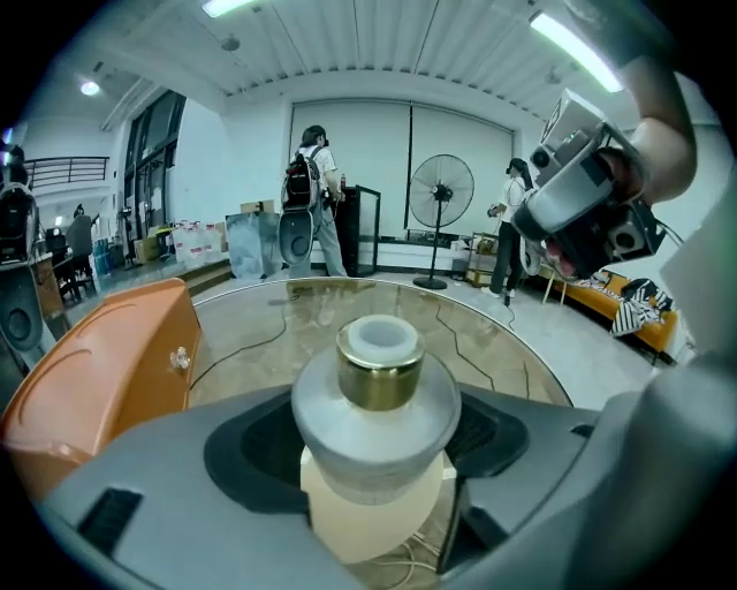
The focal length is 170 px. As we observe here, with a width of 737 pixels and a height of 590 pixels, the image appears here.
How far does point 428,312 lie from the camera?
1.300 ft

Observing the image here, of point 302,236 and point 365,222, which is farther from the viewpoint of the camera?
point 365,222

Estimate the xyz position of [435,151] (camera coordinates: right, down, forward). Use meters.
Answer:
(0.934, -2.110, 2.020)

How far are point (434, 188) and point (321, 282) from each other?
1822 millimetres

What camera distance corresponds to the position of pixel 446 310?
0.38 meters

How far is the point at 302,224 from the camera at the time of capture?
1.35 metres

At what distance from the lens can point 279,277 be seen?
2043 millimetres

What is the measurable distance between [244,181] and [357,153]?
1.72m

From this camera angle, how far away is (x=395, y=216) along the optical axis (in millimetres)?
2369

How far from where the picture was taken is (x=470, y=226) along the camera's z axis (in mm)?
2414

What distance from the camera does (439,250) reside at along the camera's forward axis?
2410 mm

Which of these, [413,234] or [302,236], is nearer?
[302,236]

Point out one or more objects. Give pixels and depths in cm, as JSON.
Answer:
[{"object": "standing fan", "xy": [441, 193], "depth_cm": 162.6}]

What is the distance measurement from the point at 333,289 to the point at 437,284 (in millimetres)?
1775

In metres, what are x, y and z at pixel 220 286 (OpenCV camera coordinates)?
(-1.755, -0.118, 1.657)

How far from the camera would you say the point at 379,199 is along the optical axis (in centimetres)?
200.9

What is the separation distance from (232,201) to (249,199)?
1.115ft

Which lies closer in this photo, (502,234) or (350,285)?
(350,285)
